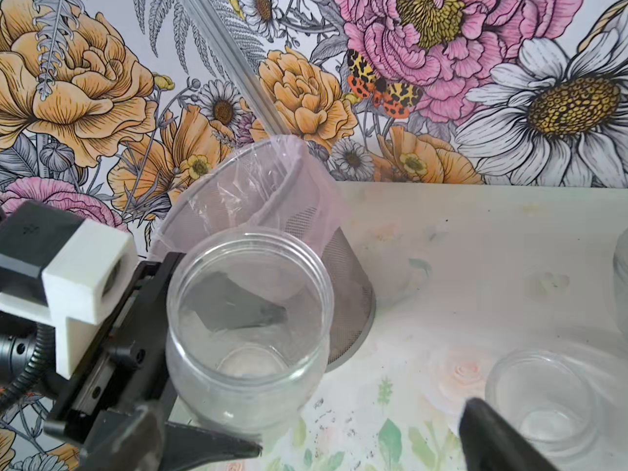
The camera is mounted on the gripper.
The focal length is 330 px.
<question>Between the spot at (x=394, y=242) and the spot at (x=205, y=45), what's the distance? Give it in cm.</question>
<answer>Straight line: 59.3 cm.</answer>
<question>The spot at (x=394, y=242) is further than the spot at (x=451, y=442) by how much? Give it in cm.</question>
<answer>25.4 cm, approximately.</answer>
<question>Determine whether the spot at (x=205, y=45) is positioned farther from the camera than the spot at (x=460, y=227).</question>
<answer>Yes.</answer>
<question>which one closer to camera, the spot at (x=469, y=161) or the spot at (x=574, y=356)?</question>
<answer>The spot at (x=574, y=356).</answer>
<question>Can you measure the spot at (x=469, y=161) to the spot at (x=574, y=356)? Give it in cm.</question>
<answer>approx 34.8 cm</answer>
